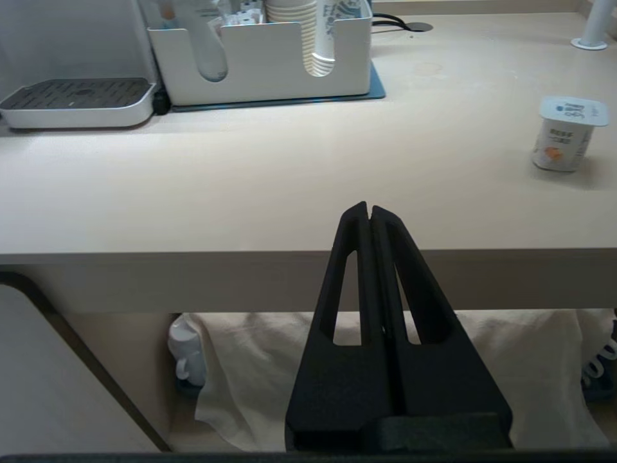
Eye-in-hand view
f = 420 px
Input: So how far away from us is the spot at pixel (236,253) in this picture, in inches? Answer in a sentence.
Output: Seen from the camera, the spot at pixel (236,253) lies at a depth of 14.9in.
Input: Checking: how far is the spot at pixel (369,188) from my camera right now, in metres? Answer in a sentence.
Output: The spot at pixel (369,188) has a depth from the camera of 0.433m.
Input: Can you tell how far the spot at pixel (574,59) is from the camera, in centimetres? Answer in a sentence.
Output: Along the camera's viewing axis, the spot at pixel (574,59) is 65.3cm out.
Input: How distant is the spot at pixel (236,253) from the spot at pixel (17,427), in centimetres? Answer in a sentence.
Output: The spot at pixel (236,253) lies at a distance from the spot at pixel (17,427) of about 55.2cm.
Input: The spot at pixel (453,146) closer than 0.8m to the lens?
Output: Yes
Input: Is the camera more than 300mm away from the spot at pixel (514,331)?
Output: Yes
